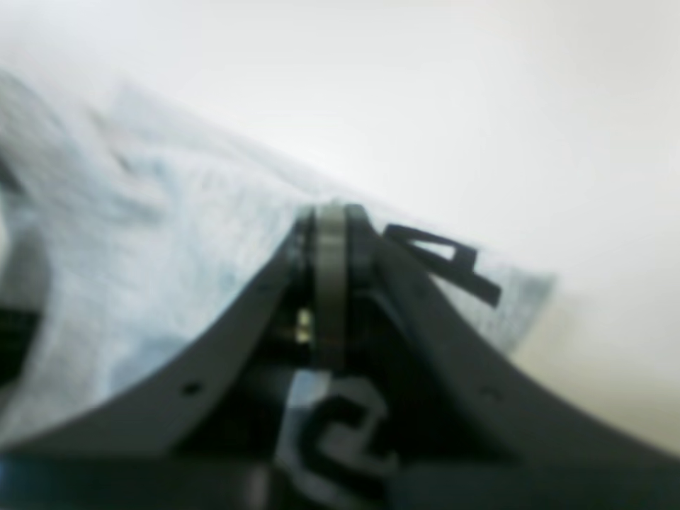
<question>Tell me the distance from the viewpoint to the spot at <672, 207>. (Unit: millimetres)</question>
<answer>From where the picture was taken, the spot at <672, 207> is about 136 millimetres away.</answer>
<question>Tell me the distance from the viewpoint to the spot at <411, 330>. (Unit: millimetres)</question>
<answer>From where the picture was taken, the spot at <411, 330> is about 72 millimetres away.</answer>
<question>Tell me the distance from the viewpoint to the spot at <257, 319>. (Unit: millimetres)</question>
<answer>From where the picture was taken, the spot at <257, 319> is about 76 millimetres away.</answer>
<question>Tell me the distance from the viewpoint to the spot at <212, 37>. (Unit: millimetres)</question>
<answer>From where the picture was taken, the spot at <212, 37> is about 200 millimetres away.</answer>
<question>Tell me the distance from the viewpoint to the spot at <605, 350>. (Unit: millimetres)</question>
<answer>From where the picture was taken, the spot at <605, 350> is about 136 millimetres away.</answer>
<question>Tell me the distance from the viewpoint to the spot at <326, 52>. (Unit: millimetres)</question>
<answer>From where the picture was taken, the spot at <326, 52> is about 181 millimetres away.</answer>
